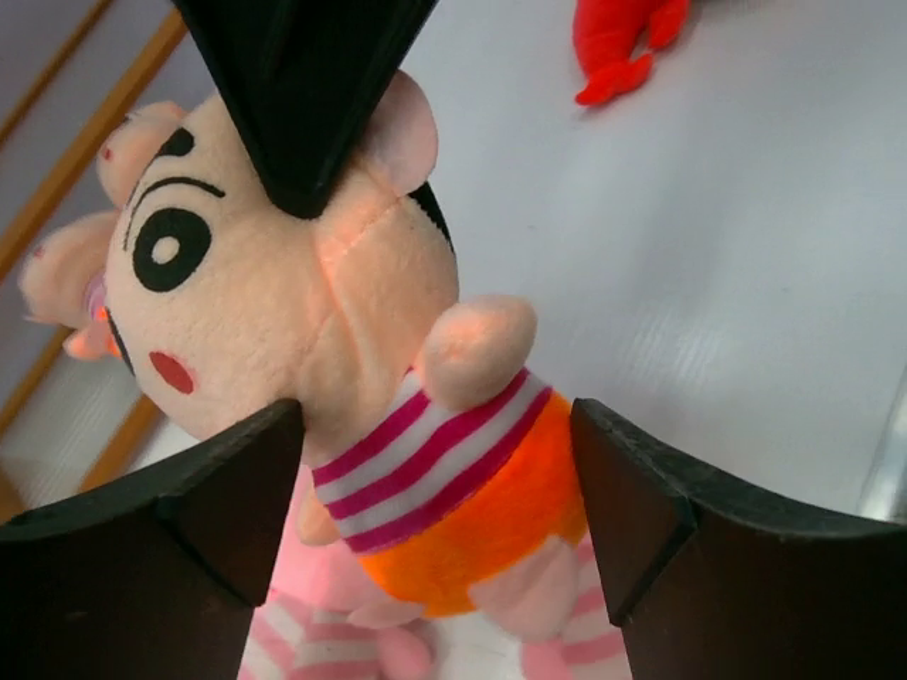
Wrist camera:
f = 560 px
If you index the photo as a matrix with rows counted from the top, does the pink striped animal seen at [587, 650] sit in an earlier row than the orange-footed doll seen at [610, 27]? no
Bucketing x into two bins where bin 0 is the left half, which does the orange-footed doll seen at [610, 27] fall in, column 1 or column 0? column 1
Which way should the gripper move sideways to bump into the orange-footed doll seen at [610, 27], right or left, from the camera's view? right
